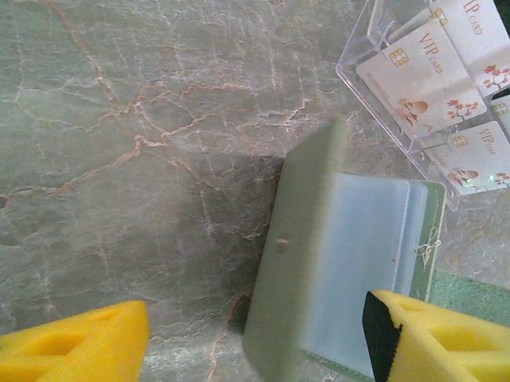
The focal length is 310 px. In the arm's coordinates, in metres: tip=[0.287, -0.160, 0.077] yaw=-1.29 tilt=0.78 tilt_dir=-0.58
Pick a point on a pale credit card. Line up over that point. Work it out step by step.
Pale credit card: pixel (418, 77)
Where the gripper would land: (171, 269)
Error right in the image: about 0.162 m
Error up in the image: about 0.114 m
Image right, in the arm's axes = (cos(yaw), sin(yaw)) = (cos(-1.29), sin(-1.29)) = (0.277, -0.961)
Image up, in the arm's axes = (-sin(yaw), cos(yaw)) = (0.961, 0.277)
Move = error right * image right + error up * image up = 0.162 * (0.277, -0.961) + 0.114 * (0.961, 0.277) = (0.154, -0.124) m
Target = tip + move = (0.287, -0.160) + (0.154, -0.124) = (0.441, -0.284) m
Distance to move = sqrt(0.154^2 + (-0.124)^2) = 0.198 m
Lined up to begin with (within 0.02 m)? 0.198 >= 0.02, so no
